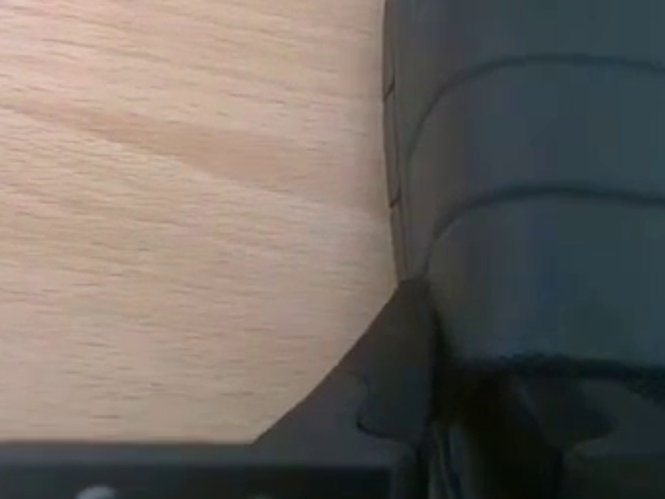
camera range to the spot at 253,376 ... 13.5 cm
the spot at 288,276 camera distance ... 13.9 cm
range to the spot at 634,355 ... 8.8 cm
farther from viewpoint the spot at 558,171 vs the spot at 401,231 ... the spot at 401,231
